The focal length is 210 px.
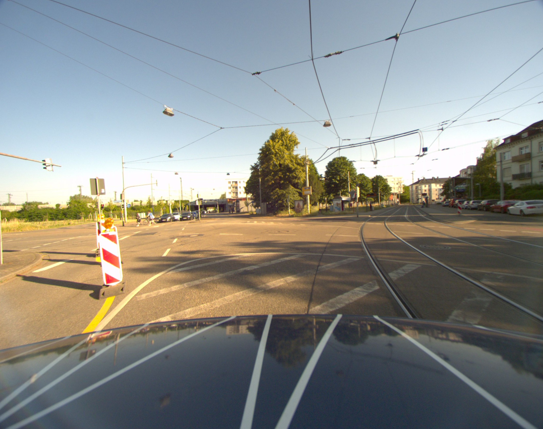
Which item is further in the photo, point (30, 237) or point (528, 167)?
point (528, 167)

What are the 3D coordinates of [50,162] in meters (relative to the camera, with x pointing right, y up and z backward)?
(-16.42, 3.86, -15.09)

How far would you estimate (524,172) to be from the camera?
4079cm

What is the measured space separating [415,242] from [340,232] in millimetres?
3944

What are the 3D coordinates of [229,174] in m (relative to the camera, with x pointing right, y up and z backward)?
(-7.84, 7.35, -37.79)

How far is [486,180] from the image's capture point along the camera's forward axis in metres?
50.2

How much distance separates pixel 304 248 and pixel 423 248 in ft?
13.4

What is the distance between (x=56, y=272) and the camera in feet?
20.6

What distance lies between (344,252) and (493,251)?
4.50 meters

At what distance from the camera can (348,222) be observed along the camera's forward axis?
17.4 m

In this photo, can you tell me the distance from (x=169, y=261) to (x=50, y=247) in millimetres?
10382

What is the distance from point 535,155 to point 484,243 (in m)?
53.5

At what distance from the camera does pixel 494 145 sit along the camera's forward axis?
170 feet

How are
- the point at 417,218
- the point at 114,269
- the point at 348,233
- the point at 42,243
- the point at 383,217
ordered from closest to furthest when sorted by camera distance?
the point at 114,269 < the point at 348,233 < the point at 42,243 < the point at 417,218 < the point at 383,217

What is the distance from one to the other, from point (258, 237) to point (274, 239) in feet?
3.45

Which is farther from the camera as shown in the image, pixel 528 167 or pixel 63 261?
pixel 528 167

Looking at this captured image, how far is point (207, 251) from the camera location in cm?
824

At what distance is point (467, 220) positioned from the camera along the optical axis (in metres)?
15.9

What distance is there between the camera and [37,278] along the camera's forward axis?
5.70 meters

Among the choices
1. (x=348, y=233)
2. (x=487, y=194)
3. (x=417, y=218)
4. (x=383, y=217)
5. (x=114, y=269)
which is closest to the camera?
(x=114, y=269)

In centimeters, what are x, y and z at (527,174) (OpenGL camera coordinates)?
(4992, 785, -4007)

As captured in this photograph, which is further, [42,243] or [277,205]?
[277,205]

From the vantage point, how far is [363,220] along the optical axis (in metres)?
20.1
